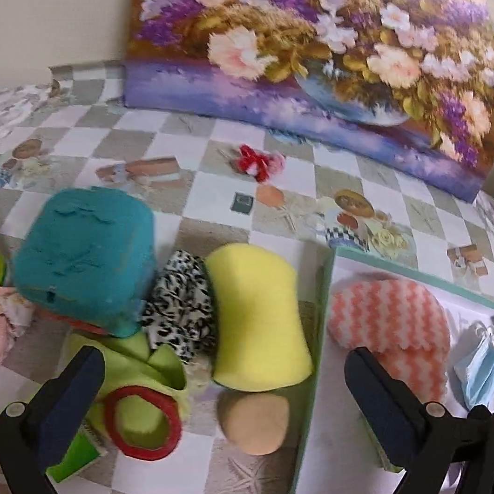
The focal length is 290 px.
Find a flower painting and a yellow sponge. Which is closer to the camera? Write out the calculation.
Flower painting: at (390, 55), depth ≈ 24.2 cm
Yellow sponge: at (264, 354), depth ≈ 16.2 cm
Depths: 16.2 < 24.2
Closer to the camera: yellow sponge
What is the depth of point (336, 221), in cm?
28.7
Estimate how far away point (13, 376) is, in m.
0.179
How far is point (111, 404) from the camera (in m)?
0.171
